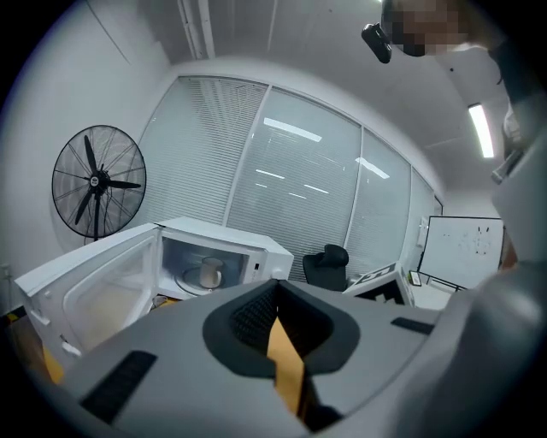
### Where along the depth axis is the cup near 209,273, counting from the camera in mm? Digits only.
403

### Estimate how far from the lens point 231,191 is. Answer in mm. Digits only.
957

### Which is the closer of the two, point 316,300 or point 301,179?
point 316,300

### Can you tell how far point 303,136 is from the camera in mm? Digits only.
1045

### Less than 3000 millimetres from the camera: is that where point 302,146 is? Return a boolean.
True

